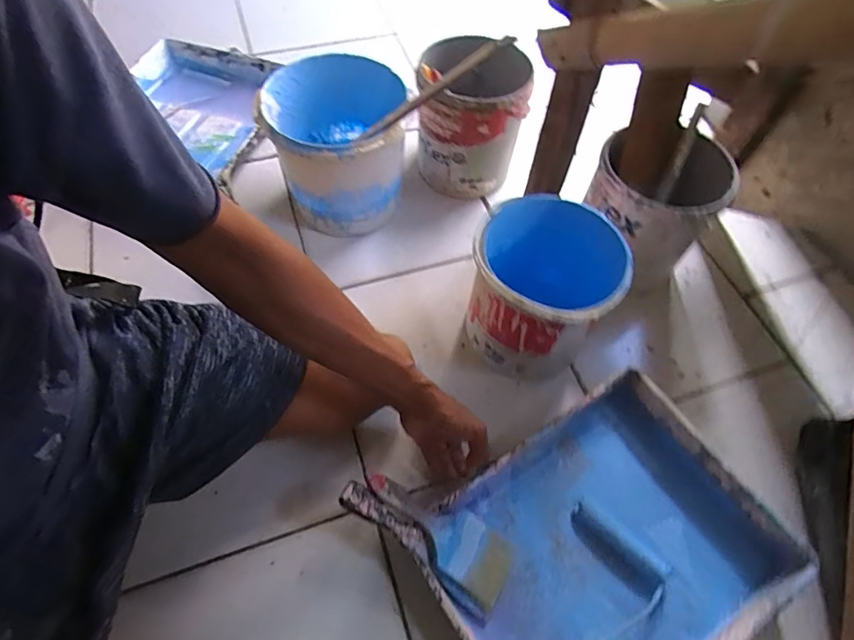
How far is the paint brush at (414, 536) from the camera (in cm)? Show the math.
Edge pixels: (350, 481), (482, 626)
True size across the line of sight ≈ 21.6 cm
Size in the image = √((482 - 350)² + (626 - 481)²) = 196 px
Focal length ≈ 490 px
Depth = focal length · true size / size in the image = 490 · 21.6 / 196 = 54.0 cm
